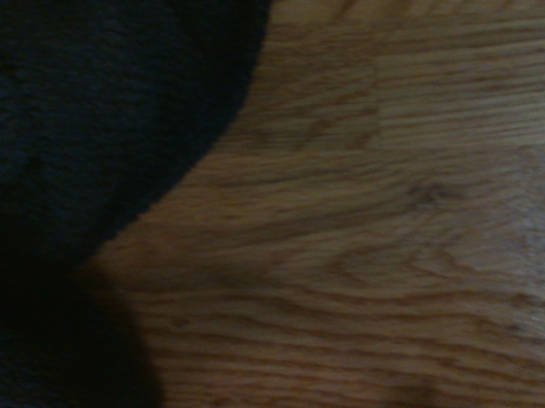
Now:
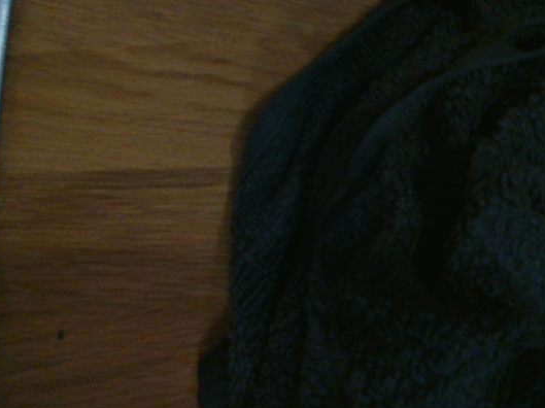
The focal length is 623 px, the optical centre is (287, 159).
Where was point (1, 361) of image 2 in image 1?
out of view
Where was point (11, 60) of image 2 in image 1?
out of view
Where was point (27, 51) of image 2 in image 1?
out of view
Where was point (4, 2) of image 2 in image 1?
out of view
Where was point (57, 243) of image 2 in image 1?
out of view
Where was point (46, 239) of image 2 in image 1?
out of view
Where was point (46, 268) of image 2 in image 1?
out of view
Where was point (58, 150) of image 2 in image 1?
out of view
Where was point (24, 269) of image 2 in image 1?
out of view
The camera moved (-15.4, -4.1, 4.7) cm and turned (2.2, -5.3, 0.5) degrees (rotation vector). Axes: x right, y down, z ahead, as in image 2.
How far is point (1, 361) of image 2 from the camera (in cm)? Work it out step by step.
Same point in image 1: out of view, so can't triangulate
Depth ≈ 24.4 cm
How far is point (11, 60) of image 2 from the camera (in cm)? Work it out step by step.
Same point in image 1: out of view, so can't triangulate
Depth ≈ 26.4 cm
